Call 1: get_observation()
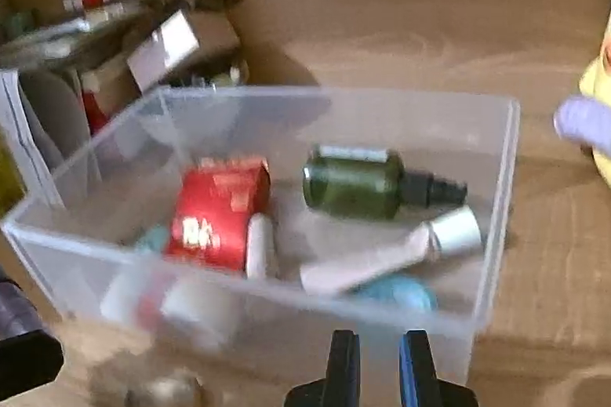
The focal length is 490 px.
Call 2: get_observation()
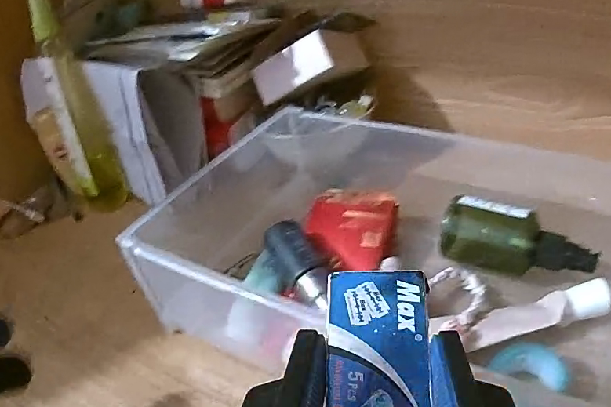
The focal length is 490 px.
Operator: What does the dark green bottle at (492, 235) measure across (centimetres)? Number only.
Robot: 4.1
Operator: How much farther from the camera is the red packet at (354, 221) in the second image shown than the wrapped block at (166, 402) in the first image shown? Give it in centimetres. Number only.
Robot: 10.4
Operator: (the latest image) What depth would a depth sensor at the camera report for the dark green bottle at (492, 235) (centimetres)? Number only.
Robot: 27.2
